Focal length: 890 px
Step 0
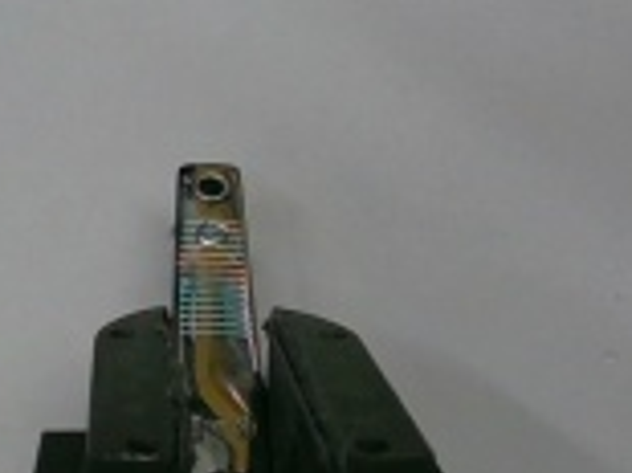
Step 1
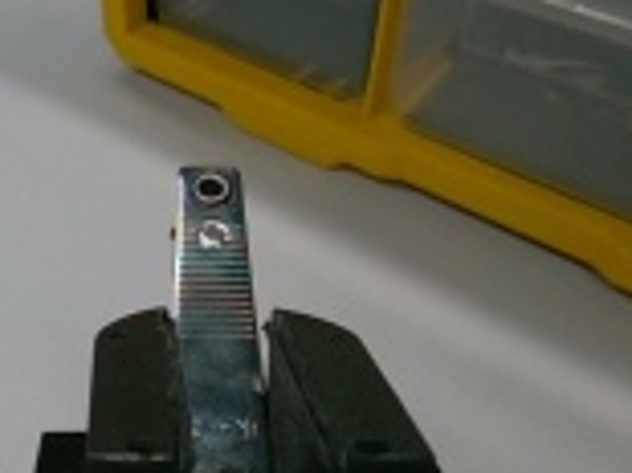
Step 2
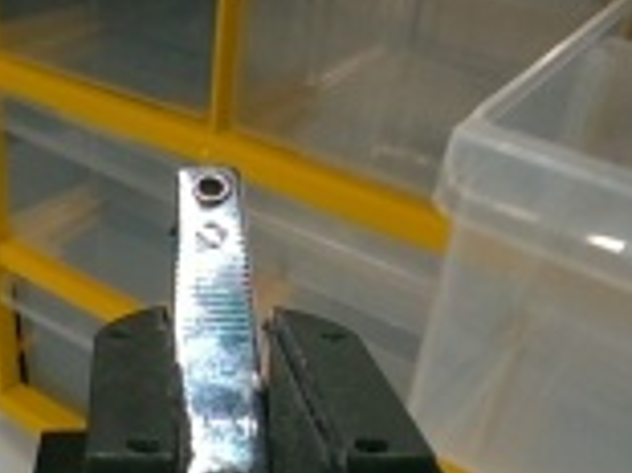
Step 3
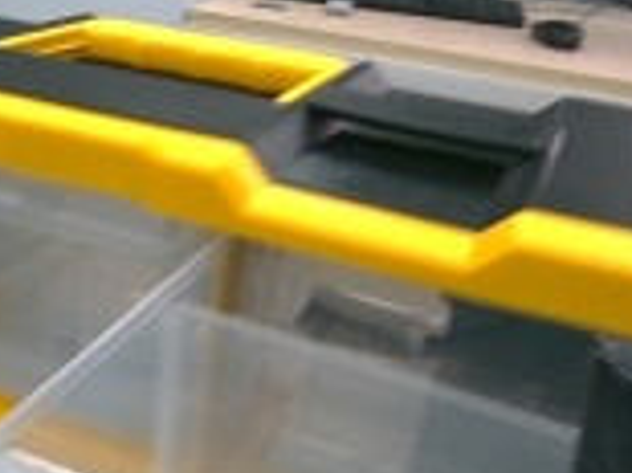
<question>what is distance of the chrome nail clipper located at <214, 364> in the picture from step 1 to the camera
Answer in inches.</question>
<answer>3.9</answer>
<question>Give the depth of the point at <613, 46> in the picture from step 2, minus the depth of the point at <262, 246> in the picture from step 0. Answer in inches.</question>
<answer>3.1</answer>
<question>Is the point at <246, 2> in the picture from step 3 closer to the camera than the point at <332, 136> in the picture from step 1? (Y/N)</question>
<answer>N.</answer>
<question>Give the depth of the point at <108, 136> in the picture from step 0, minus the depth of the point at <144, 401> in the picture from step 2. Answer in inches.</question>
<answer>2.4</answer>
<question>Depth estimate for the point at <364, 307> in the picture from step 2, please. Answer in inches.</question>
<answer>12.9</answer>
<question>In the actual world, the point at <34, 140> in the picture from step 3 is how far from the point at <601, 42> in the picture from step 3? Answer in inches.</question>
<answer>49.3</answer>
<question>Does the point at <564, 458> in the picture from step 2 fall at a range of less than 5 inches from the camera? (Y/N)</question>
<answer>N.</answer>
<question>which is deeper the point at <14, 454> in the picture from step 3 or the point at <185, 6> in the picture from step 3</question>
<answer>point at <185, 6> in the picture from step 3</answer>
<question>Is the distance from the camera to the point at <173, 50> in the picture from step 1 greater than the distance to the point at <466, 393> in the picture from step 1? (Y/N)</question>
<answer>Y.</answer>
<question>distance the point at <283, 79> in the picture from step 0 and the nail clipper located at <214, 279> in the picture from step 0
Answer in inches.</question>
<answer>2.5</answer>
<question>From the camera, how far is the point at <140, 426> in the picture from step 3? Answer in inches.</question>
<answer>7.7</answer>
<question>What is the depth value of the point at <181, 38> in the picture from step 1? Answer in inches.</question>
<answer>15.9</answer>
